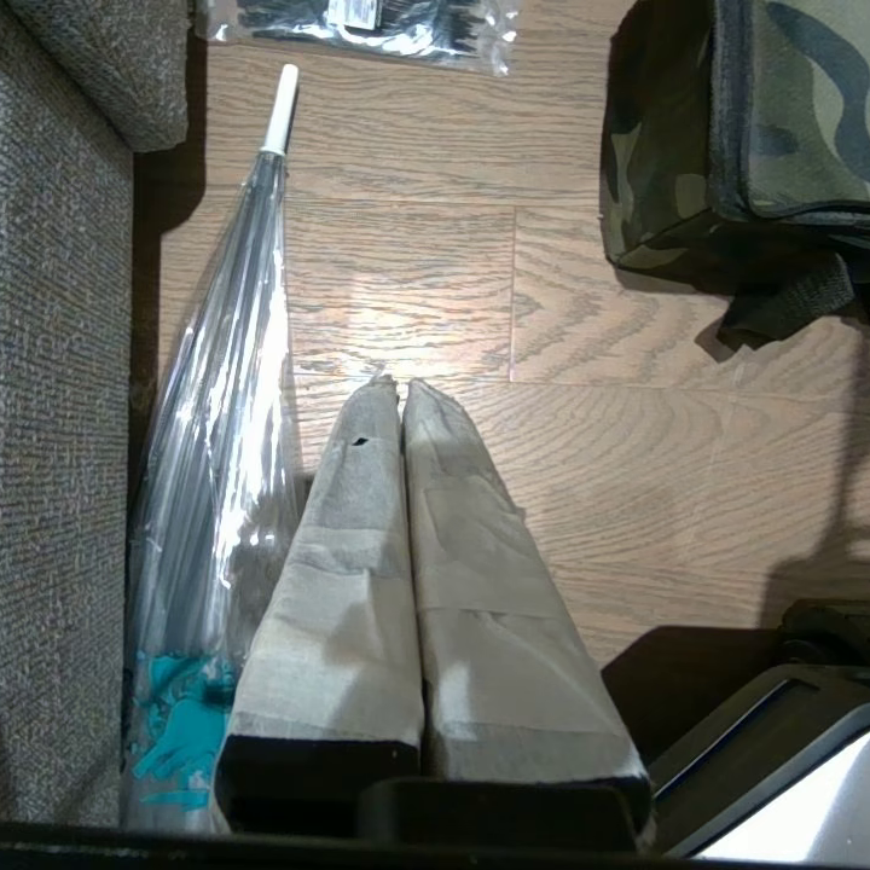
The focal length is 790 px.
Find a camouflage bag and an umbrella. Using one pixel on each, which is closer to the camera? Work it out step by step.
Camouflage bag: at (851, 137), depth ~ 40.6 cm
Umbrella: at (218, 509), depth ~ 52.3 cm
Compare the depths: 40.6 < 52.3
Closer: camouflage bag
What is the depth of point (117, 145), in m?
0.44
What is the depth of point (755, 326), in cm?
50.5
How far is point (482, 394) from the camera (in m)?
0.59
